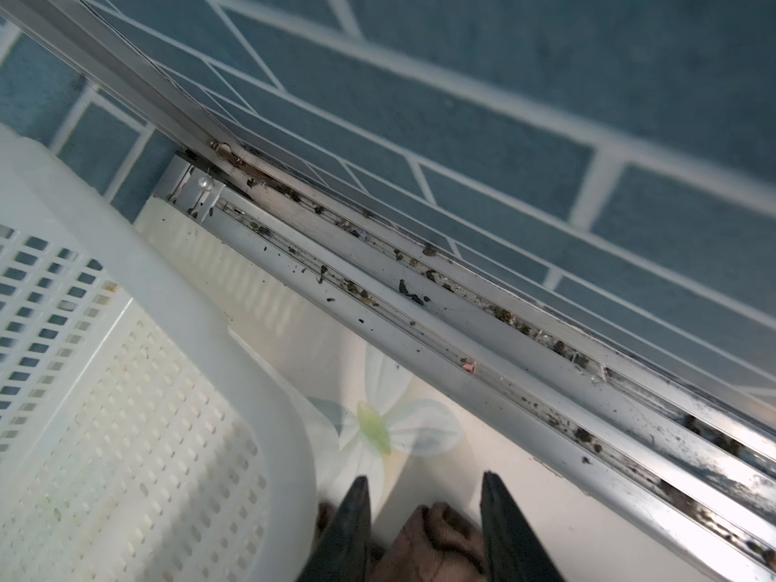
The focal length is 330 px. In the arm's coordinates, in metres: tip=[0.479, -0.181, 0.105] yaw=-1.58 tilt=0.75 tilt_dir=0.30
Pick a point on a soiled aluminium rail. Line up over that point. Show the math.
Soiled aluminium rail: at (503, 352)
Where the gripper would land: (460, 439)
Error right in the picture ≈ 0.026 m
Error up in the picture ≈ 0.046 m
Picture right, in the arm's axes = (cos(yaw), sin(yaw)) = (cos(-1.58), sin(-1.58)) = (-0.009, -1.000)
Picture up, in the arm's axes = (-sin(yaw), cos(yaw)) = (1.000, -0.009)
Move = error right * picture right + error up * picture up = 0.026 * (-0.009, -1.000) + 0.046 * (1.000, -0.009) = (0.046, -0.026) m
New position = tip + move = (0.479, -0.181) + (0.046, -0.026) = (0.525, -0.207) m
Distance to move = sqrt(0.046^2 + (-0.026)^2) = 0.053 m
Lined up to begin with (within 0.02 m)? 0.053 >= 0.02, so no
